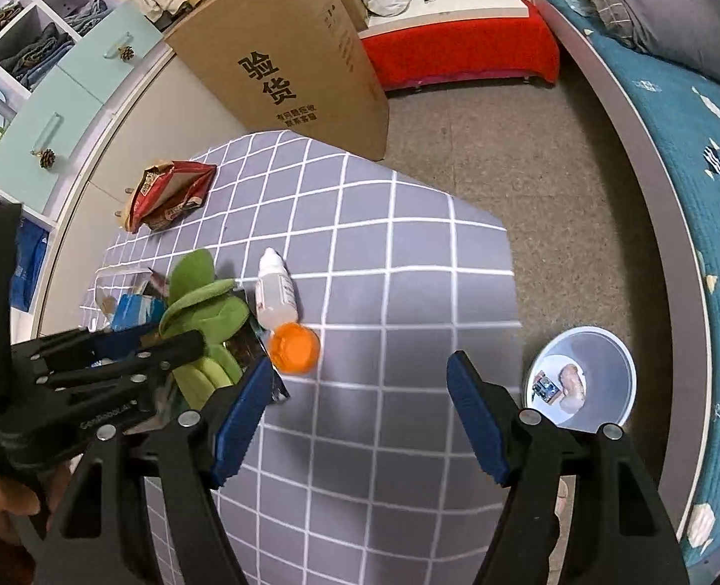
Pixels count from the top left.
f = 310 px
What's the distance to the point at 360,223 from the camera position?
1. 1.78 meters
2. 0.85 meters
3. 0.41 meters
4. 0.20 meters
4. 0.20 meters
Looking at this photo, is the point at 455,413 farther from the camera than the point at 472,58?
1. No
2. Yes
1. No
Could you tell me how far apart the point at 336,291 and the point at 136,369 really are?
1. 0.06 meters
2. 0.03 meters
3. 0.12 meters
3. 0.12 meters
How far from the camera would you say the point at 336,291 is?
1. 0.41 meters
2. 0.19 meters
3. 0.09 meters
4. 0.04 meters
2. 0.19 meters
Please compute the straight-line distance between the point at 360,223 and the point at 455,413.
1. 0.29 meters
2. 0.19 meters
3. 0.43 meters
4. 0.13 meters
4. 0.13 meters
